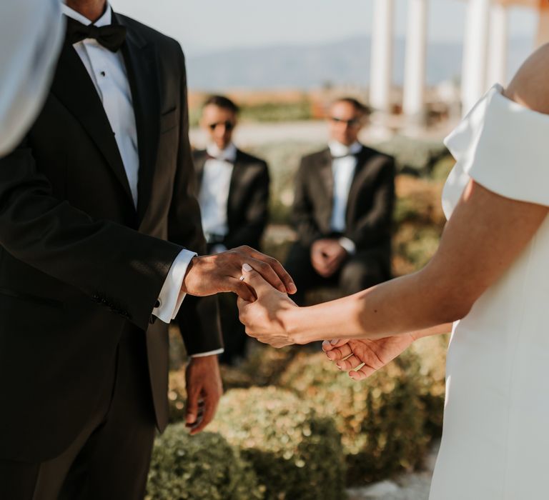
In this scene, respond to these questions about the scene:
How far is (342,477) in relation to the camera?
407 cm

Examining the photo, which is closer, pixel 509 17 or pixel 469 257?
pixel 469 257

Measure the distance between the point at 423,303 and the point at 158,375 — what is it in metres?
1.09

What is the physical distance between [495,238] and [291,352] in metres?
4.41

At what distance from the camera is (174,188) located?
2.69m

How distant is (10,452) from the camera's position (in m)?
2.25

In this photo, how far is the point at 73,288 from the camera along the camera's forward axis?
232 centimetres

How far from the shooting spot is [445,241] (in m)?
1.73

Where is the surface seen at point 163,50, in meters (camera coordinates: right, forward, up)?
(-0.37, 2.62, 0.66)

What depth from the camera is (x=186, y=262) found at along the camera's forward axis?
2.29 m

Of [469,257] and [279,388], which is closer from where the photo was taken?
[469,257]

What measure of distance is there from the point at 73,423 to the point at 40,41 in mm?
1588

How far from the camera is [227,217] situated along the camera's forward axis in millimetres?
7137

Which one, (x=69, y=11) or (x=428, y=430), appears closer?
(x=69, y=11)

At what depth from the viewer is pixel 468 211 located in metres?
1.67

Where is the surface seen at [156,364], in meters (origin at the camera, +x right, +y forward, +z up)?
(-0.38, 2.56, -0.37)

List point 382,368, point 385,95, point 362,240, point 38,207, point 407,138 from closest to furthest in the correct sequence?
point 38,207 → point 382,368 → point 362,240 → point 407,138 → point 385,95

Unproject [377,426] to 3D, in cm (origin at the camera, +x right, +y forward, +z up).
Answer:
(60, 467, -103)

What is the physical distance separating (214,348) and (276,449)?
109 centimetres

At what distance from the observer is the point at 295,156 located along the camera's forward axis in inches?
561

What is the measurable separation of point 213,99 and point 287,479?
13.9 ft

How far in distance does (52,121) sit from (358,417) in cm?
293

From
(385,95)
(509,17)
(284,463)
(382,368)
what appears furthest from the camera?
(509,17)
